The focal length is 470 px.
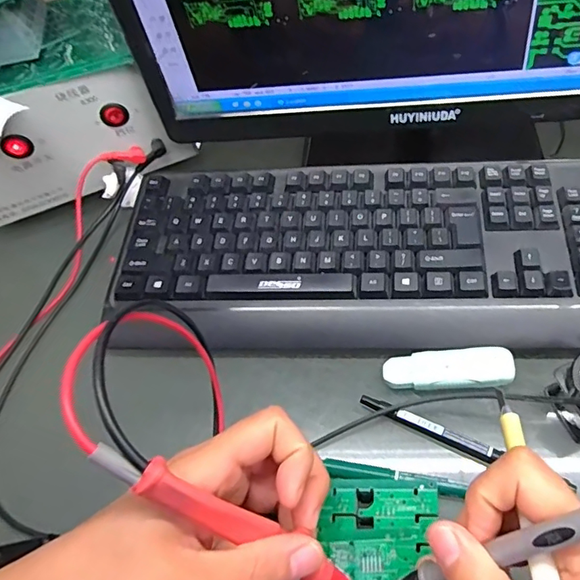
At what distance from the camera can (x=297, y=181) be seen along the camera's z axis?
1.321 ft

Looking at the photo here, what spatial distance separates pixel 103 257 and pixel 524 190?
37.4 cm

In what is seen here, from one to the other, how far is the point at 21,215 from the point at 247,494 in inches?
15.00

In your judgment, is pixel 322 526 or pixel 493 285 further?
pixel 493 285

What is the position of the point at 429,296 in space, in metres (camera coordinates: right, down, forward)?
(0.105, 0.004, 0.336)

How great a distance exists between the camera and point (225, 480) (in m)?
0.212

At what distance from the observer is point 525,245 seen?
33.1 cm

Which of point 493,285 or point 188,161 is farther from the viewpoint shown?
point 188,161

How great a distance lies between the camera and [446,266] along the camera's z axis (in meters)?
0.337

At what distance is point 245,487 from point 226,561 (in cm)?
4.5

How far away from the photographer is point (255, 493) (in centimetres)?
24.3

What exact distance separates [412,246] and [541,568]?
22.7 centimetres

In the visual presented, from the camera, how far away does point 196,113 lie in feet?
1.346

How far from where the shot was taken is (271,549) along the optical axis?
198 mm

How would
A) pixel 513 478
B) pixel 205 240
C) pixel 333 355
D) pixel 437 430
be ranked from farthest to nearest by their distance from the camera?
pixel 205 240 > pixel 333 355 > pixel 437 430 > pixel 513 478

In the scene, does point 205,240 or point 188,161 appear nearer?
point 205,240

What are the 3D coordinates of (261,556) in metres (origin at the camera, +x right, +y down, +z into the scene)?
(-0.009, 0.104, 0.196)

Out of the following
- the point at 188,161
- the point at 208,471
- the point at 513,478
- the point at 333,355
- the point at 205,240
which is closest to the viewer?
the point at 513,478

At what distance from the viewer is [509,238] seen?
337 millimetres

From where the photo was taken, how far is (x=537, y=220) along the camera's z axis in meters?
0.337

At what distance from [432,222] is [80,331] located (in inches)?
11.93

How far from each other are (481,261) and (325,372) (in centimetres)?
14.3

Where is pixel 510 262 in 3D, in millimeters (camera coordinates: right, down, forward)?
(165, -21, 328)
